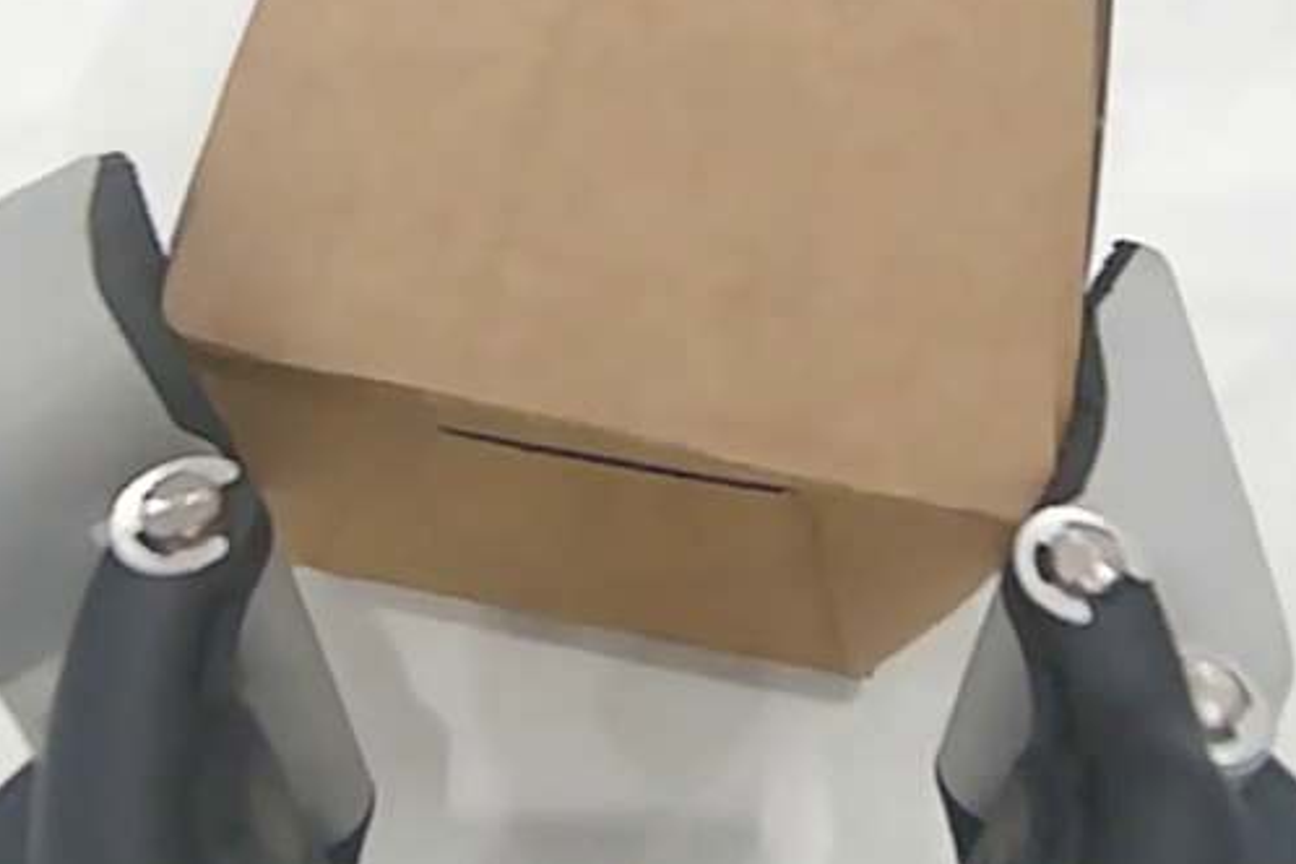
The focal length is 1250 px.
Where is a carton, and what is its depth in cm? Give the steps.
Pixel: (662, 81)
Edges: (233, 68), (1090, 269)
Size in the image = sqrt((1090 - 233)^2 + (269 - 68)^2) = 880 px
True size: about 8.0 cm
Distance = focal length * true size / size in the image = 1250 * 8.0 / 880 = 11.4 cm
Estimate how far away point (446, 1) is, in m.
0.118
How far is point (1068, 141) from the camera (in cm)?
11.8
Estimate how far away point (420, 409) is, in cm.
10.3
